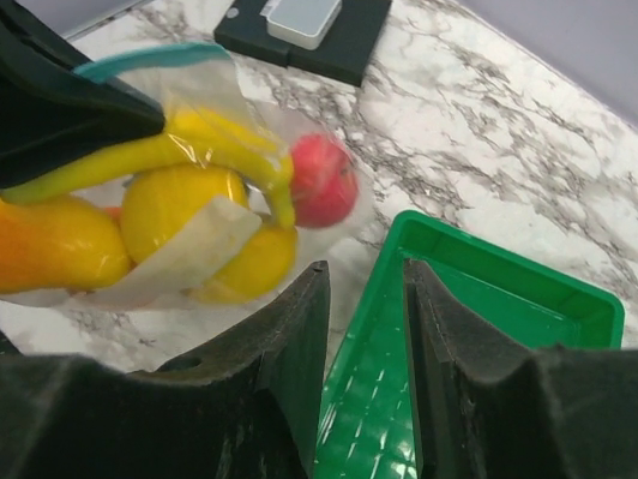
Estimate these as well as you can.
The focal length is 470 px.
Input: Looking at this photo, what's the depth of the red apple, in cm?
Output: 30.2
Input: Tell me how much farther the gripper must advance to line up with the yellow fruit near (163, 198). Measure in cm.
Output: 9.2
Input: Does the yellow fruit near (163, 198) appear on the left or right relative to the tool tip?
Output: left
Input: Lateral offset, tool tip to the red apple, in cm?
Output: 3.2 left
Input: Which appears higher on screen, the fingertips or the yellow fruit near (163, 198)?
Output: the yellow fruit near (163, 198)
